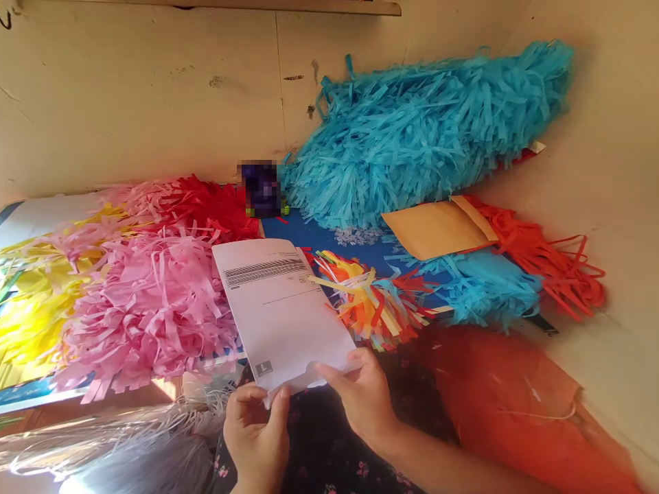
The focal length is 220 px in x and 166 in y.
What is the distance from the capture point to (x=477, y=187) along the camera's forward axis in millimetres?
589

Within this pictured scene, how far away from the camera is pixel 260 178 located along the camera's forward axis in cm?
48.0

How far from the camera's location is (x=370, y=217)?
1.787 feet

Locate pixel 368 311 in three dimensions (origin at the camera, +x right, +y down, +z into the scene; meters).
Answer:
(0.056, 0.127, 0.327)

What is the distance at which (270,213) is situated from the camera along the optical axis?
1.645 feet

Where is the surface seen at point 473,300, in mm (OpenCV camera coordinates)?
(251, 125, 407)

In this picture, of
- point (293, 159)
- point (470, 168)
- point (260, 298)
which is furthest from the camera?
point (293, 159)

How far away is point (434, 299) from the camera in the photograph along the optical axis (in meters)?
0.420

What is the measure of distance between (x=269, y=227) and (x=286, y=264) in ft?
0.691

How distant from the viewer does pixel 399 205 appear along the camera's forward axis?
53.5 centimetres

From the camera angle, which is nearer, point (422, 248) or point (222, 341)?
point (222, 341)

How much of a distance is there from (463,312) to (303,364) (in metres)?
0.296

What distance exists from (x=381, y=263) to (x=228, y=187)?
1.635 feet

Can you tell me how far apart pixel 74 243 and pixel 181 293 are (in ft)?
0.827

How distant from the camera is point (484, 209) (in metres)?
0.553

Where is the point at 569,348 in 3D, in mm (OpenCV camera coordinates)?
(563, 319, 567)

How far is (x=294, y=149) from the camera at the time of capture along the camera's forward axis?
58.6 centimetres

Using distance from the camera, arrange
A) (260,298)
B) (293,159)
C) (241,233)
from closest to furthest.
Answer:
1. (260,298)
2. (241,233)
3. (293,159)

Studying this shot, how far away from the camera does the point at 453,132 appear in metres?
0.428

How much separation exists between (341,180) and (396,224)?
0.183m

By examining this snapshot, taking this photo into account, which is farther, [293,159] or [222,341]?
[293,159]

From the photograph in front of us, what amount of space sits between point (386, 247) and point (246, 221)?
0.321m

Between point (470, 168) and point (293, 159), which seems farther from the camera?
point (293, 159)
